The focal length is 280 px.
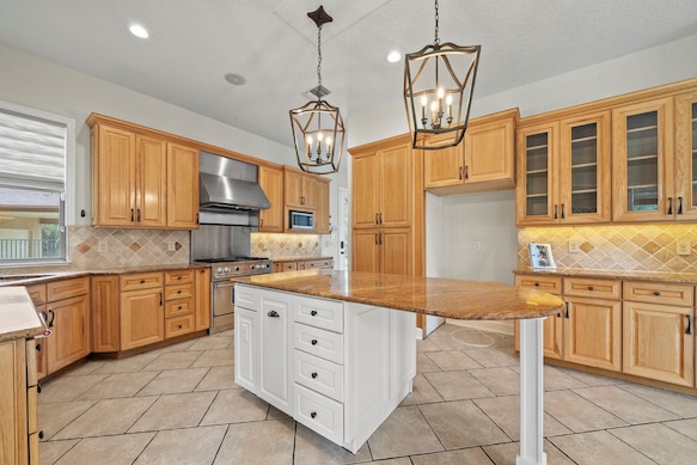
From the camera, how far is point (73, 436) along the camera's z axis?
162 centimetres

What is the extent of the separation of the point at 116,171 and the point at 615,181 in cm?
485

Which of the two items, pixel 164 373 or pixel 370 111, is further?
pixel 370 111

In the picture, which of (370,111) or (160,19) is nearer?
(160,19)

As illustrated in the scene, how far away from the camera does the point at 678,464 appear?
1.47 metres

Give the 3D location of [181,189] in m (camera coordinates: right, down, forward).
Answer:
(-2.09, -0.53, 3.46)

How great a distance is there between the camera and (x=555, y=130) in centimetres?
278

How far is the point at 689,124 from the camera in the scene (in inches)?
90.6

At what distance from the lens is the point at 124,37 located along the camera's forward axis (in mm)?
2543

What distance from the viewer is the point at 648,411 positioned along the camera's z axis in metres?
1.91

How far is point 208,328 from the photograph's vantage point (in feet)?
11.3

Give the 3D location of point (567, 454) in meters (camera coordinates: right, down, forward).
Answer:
(1.21, 1.24, 1.53)

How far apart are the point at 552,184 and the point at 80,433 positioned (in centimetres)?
420

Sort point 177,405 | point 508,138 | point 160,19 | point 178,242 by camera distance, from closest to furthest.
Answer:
1. point 177,405
2. point 160,19
3. point 508,138
4. point 178,242

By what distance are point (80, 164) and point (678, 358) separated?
5710 mm

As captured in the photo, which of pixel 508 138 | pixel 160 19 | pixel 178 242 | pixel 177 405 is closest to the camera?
pixel 177 405

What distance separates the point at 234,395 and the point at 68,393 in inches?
50.9

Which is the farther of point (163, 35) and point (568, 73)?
point (568, 73)

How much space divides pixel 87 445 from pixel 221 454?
2.67 feet

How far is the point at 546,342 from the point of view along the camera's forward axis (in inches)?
102

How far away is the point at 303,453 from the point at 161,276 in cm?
247

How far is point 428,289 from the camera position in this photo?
5.33 ft

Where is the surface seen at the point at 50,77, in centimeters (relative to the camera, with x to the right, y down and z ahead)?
(-304, -158, 284)
